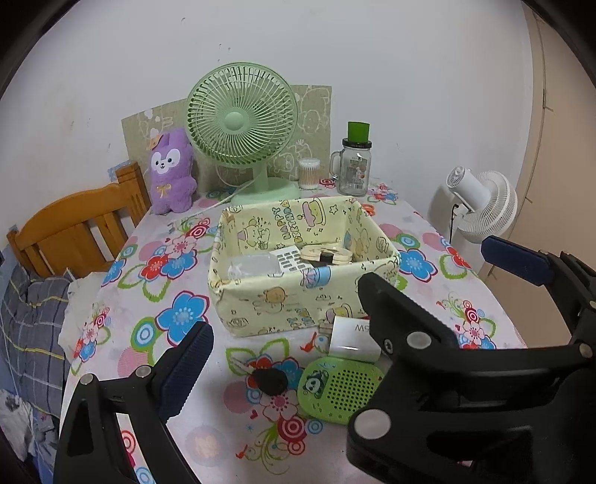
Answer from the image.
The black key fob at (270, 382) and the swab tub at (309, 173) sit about 50 cm from each other.
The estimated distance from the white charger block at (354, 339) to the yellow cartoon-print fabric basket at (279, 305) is 9 cm.
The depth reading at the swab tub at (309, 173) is 57 cm.
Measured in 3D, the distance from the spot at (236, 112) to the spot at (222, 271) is 28 cm.
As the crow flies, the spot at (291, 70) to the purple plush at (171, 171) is 40 cm.
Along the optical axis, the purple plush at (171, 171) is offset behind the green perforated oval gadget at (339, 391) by 26 cm.
